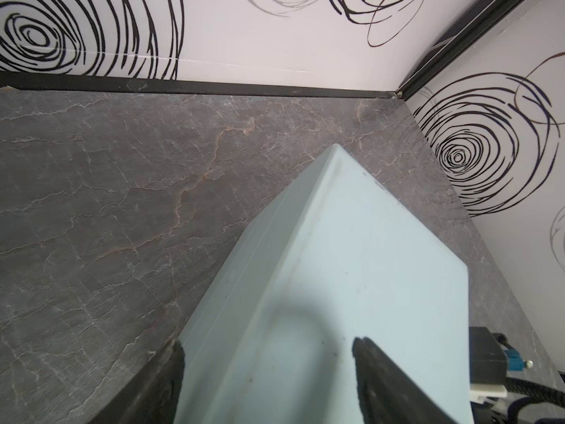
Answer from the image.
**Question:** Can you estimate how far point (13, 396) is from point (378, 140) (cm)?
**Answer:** 59.0 cm

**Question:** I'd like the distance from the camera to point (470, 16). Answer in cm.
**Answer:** 55.9 cm

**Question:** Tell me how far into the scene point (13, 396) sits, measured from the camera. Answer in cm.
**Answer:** 15.2 cm

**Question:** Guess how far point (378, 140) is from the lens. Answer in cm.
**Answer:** 51.3 cm

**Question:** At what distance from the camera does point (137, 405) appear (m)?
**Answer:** 0.060 m

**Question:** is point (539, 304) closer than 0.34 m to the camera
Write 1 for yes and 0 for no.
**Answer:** 0

